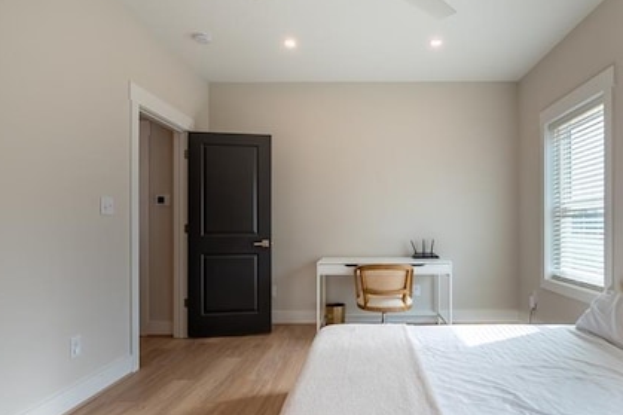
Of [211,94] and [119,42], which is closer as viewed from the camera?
[119,42]

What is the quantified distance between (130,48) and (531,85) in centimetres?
350

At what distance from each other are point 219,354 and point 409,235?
2169 mm

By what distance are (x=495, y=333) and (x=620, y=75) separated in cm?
182

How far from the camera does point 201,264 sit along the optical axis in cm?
372

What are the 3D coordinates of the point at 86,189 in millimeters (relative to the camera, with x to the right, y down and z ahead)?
(-1324, -97, 2478)

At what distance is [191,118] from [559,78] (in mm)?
3368

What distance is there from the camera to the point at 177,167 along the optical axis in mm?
3799

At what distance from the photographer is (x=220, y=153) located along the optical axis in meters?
3.82

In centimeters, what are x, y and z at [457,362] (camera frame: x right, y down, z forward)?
(62, 65, 147)

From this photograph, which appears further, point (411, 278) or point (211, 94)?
point (211, 94)

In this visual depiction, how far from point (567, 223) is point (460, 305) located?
55.7 inches

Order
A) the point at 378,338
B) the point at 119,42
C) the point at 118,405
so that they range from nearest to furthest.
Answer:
the point at 378,338 < the point at 118,405 < the point at 119,42

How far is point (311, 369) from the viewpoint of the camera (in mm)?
1421

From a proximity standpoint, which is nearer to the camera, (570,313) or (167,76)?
(570,313)

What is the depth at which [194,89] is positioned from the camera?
3953 millimetres

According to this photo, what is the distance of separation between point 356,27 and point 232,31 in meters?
0.98

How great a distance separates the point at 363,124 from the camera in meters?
4.05

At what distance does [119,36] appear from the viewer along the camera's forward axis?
111 inches

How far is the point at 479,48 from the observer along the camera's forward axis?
3.15 m

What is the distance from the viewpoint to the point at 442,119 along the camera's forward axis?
12.9 ft

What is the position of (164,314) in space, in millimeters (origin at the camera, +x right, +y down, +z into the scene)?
(-1422, 1077, 3904)

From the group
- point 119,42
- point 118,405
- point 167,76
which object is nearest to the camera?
point 118,405
